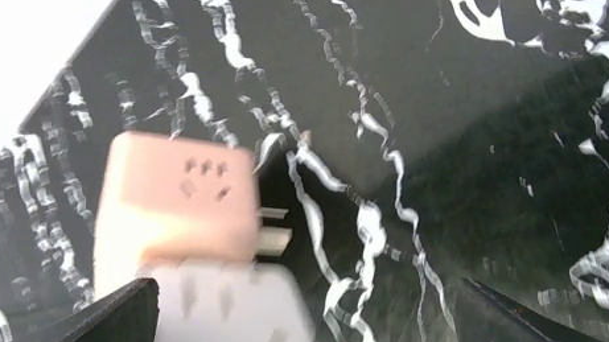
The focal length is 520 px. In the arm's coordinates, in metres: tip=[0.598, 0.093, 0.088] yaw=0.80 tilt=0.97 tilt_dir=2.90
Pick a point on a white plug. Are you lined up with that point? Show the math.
White plug: pixel (235, 330)
Spot straight below the gripper: (412, 261)
Gap right in the image ≈ -0.025 m
Gap up in the image ≈ -0.014 m
Image right, in the arm's axes = (cos(yaw), sin(yaw)) = (cos(0.80), sin(0.80)) = (0.697, 0.717)
Image up, in the arm's axes = (-sin(yaw), cos(yaw)) = (-0.717, 0.697)
Move = gap right × image right + gap up × image up = -0.025 × (0.697, 0.717) + (-0.014) × (-0.717, 0.697) = (-0.007, -0.028) m
Goal = tip + move = (0.598, 0.093) + (-0.007, -0.028) = (0.591, 0.065) m
Distance to move = √((-0.007)² + (-0.028)²) = 0.029 m
Lined up (within 0.02 m)? 0.029 ≥ 0.02, so no
